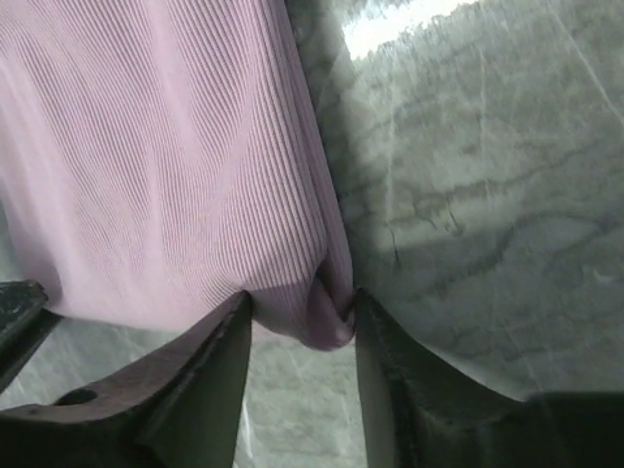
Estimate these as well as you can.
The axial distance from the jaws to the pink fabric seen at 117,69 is 5.5 cm.
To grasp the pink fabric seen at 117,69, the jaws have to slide left.
